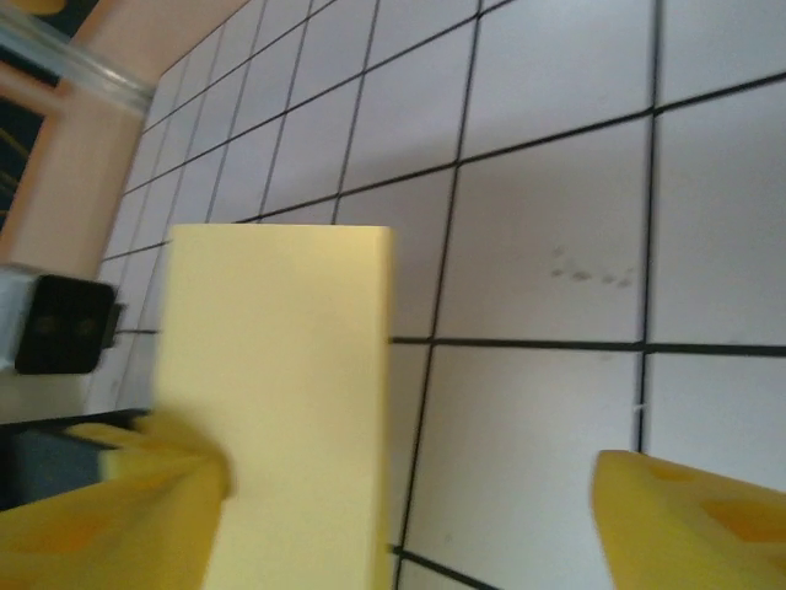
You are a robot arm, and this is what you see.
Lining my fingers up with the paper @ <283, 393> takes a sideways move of 0.039 m left.
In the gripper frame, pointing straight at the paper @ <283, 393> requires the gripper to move down.
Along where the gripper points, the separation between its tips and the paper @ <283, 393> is 0.063 m.
